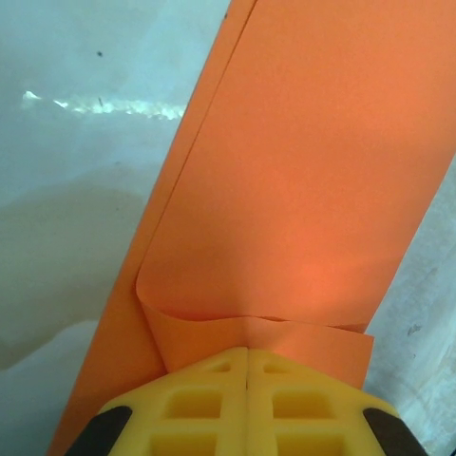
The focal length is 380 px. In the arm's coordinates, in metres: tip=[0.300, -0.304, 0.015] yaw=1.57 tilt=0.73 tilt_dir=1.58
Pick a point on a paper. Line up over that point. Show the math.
Paper: at (327, 161)
Going straight down, the gripper lands at: (243, 364)
Offset right in the picture ≈ 0.026 m
Offset up in the picture ≈ 0.048 m
Picture right, in the arm's axes = (cos(yaw), sin(yaw)) = (cos(1.57), sin(1.57)) = (0.001, 1.000)
Picture up, in the arm's axes = (-sin(yaw), cos(yaw)) = (-1.000, 0.001)
Move = offset right * picture right + offset up * picture up = 0.026 * (0.001, 1.000) + 0.048 * (-1.000, 0.001) = (-0.048, 0.026) m
Goal = tip + move = (0.300, -0.304) + (-0.048, 0.026) = (0.252, -0.278) m
Distance to move = sqrt((-0.048)^2 + 0.026^2) = 0.055 m
Lined up before moving (within 0.02 m)? 0.055 >= 0.02, so no
